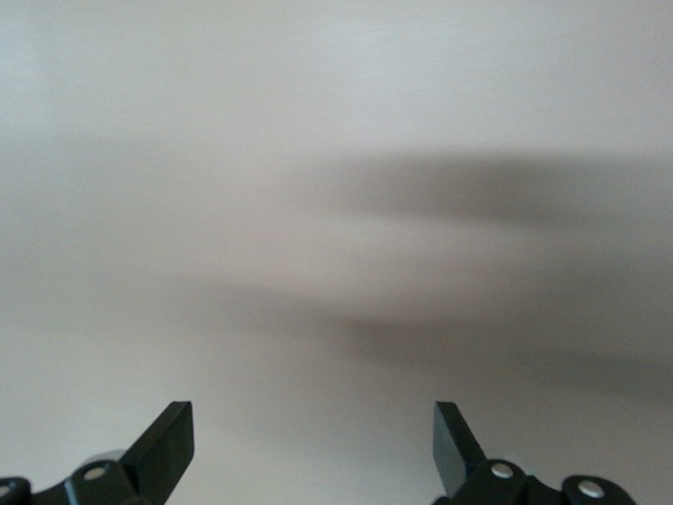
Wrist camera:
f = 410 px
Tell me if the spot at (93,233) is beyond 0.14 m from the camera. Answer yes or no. yes
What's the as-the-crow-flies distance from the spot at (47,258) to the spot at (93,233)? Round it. They're about 5 cm apart.
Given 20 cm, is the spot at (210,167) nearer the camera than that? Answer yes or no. no
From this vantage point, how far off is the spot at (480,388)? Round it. I'd estimate 24 cm.
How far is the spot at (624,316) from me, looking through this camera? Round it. Depth: 20 cm.
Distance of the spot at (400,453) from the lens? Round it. Its depth is about 27 cm.
